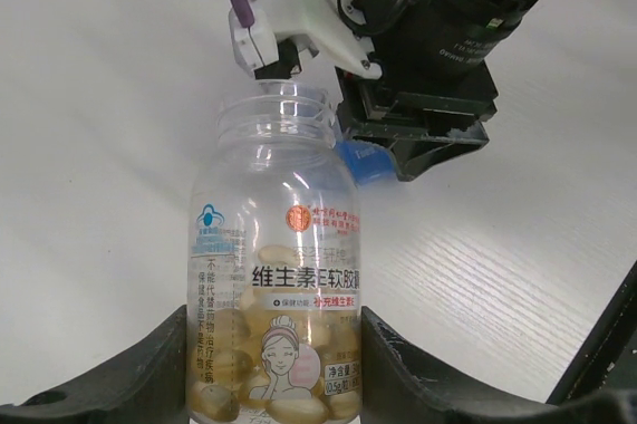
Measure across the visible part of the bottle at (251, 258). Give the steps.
Actual size ≈ 4.7 cm
Endpoints: (189, 258), (358, 258)
Size in pixels = 358 - 189 = 169 px
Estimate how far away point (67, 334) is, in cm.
34.8
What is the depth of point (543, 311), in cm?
32.9
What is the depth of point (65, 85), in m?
0.395
